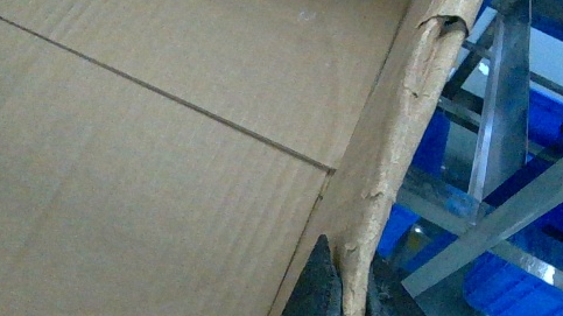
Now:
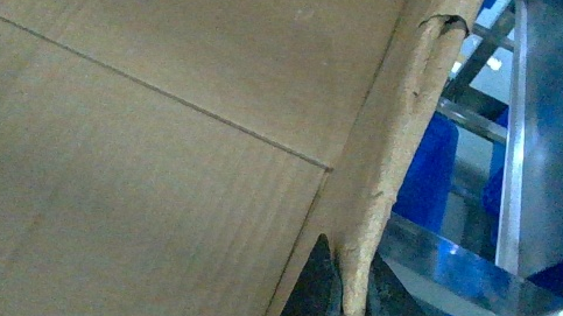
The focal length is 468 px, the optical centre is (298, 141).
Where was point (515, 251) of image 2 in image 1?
[481, 190]
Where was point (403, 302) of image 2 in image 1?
on the gripper
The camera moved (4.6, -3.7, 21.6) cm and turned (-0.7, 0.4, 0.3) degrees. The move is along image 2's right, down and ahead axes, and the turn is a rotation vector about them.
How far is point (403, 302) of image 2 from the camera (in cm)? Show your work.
In image 1: it moves with the camera, so can't triangulate
Depth by eye: about 7.6 cm
